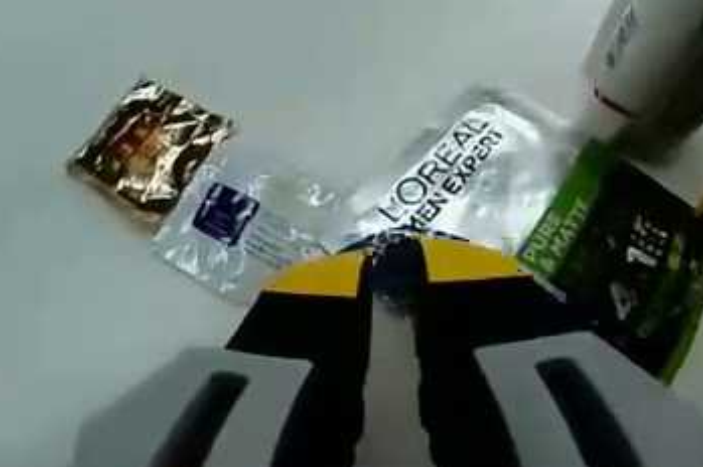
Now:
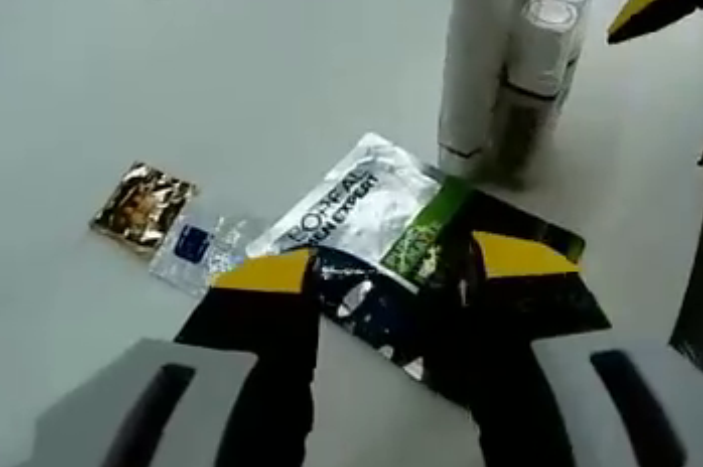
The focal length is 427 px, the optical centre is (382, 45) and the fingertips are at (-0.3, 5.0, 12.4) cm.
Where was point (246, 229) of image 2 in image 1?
[316, 195]
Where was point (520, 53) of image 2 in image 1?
out of view
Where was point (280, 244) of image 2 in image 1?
[368, 224]
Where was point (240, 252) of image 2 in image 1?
[305, 232]
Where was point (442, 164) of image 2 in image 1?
[584, 122]
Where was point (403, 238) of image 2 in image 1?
[543, 223]
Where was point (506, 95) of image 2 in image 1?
out of view
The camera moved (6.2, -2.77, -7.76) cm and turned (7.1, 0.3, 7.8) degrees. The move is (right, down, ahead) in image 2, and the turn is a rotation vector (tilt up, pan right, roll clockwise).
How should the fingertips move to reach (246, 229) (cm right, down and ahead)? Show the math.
In image 1: (316, 195)
Lens distortion: too large to triangulate
Depth by eye: about 22.9 cm
Right of the camera: about -8.2 cm
Down from the camera: about 11.0 cm
From the fingertips = (right, down, depth) - fingertips = (-8.2, 11.0, 22.9) - (-0.3, 5.0, 12.4) = (-7.9, 6.0, 10.5) cm
Between the fingers? no
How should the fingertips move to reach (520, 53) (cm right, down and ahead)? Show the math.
In image 1: out of view, so can't triangulate
Depth by eye: about 19.6 cm
Right of the camera: about 6.6 cm
Down from the camera: about 0.4 cm
From the fingertips = (right, down, depth) - fingertips = (6.6, 0.4, 19.6) - (-0.3, 5.0, 12.4) = (6.9, -4.6, 7.2) cm
Between the fingers? no
